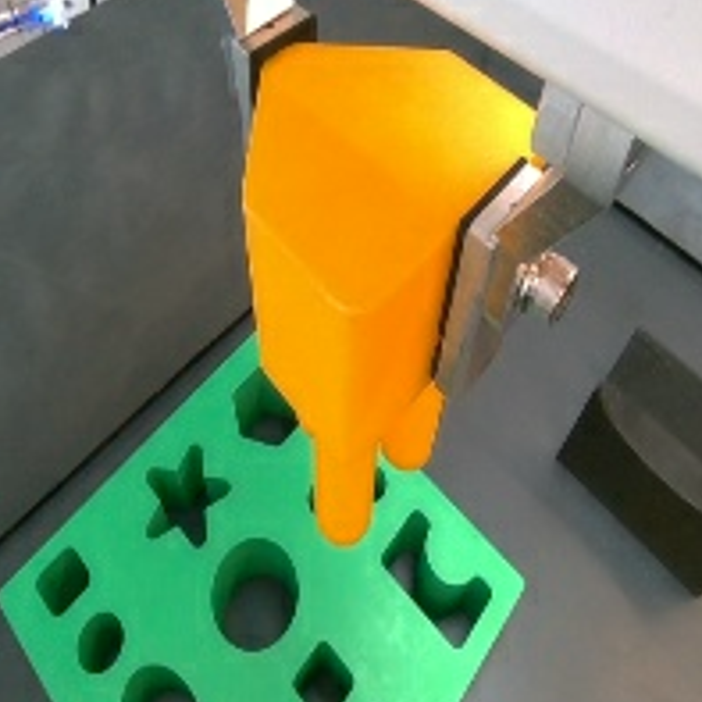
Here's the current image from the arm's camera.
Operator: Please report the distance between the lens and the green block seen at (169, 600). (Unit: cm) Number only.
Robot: 32.4
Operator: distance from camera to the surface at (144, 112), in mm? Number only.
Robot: 372
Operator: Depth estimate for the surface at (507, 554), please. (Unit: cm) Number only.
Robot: 40.5
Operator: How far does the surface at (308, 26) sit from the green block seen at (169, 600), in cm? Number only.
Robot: 26.8
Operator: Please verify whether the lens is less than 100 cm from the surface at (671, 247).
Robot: yes
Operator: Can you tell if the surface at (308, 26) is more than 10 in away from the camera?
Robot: no
